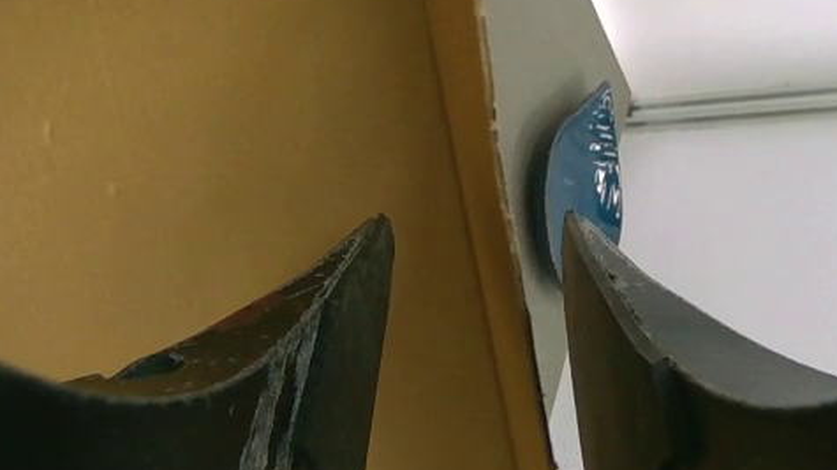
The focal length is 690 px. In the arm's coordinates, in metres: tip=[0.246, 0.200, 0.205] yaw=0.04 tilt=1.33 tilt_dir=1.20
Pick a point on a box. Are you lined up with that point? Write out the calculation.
Box: pixel (201, 66)
Going straight down, the gripper lands at: (192, 241)
Offset right in the image ≈ -0.011 m
Offset up in the image ≈ 0.048 m
Image right, in the arm's axes = (cos(yaw), sin(yaw)) = (cos(0.04), sin(0.04)) = (0.999, 0.040)
Image up, in the arm's axes = (-sin(yaw), cos(yaw)) = (-0.040, 0.999)
Move = offset right · image right + offset up · image up = -0.011 · (0.999, 0.040) + 0.048 · (-0.040, 0.999) = (-0.013, 0.048) m
Target = tip + move = (0.246, 0.200) + (-0.013, 0.048) = (0.233, 0.248) m
Distance to move = √((-0.013)² + 0.048²) = 0.050 m
Lined up (within 0.02 m)? 0.050 ≥ 0.02, so no
